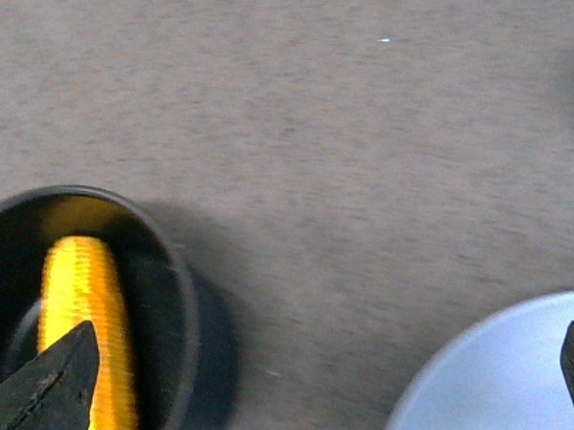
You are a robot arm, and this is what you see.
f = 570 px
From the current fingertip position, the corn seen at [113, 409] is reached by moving 8.8 cm left, 16.2 cm down and 12.1 cm forward.
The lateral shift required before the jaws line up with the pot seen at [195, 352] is 4.0 cm left.
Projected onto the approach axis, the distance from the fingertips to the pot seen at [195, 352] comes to 10.1 cm.
